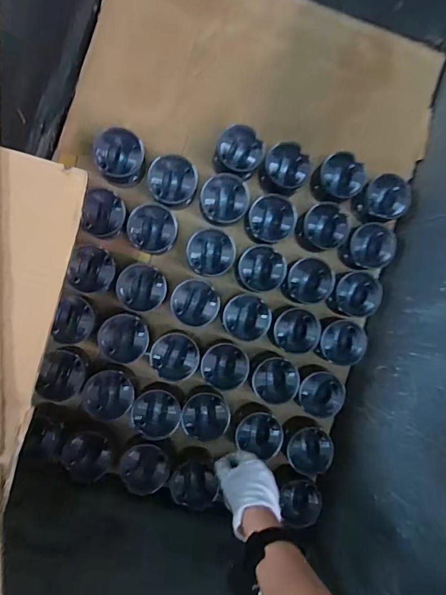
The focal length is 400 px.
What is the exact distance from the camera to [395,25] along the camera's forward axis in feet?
2.697

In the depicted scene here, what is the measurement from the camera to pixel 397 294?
770 mm

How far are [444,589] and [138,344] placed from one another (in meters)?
0.551

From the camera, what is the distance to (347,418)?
2.616ft

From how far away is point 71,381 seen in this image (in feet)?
2.340

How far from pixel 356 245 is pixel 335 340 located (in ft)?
0.634

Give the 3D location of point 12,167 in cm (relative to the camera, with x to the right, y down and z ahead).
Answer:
(-17.2, -10.7, 33.0)

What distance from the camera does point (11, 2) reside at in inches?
25.78

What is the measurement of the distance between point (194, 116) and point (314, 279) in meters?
0.420

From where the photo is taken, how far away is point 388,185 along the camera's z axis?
0.805 m

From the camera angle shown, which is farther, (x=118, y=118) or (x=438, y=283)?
(x=118, y=118)

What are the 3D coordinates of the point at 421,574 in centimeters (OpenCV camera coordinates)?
(25.1, 35.0, 51.2)

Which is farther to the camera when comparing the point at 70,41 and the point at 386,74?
the point at 386,74

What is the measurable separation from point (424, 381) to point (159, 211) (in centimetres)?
54.5

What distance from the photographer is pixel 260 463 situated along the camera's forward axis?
1.933 feet

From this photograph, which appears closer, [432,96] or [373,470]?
[373,470]

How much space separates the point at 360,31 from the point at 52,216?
0.814 metres

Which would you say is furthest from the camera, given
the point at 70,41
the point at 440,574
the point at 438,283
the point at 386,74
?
the point at 386,74

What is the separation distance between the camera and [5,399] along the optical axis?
0.330m

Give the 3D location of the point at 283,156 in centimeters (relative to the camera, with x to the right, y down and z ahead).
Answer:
(11.7, -27.4, 77.8)

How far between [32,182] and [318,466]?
69.9 cm

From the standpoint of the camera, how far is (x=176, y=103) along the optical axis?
2.700ft

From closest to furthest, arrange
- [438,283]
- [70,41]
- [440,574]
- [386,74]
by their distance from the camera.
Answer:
[440,574] < [438,283] < [70,41] < [386,74]
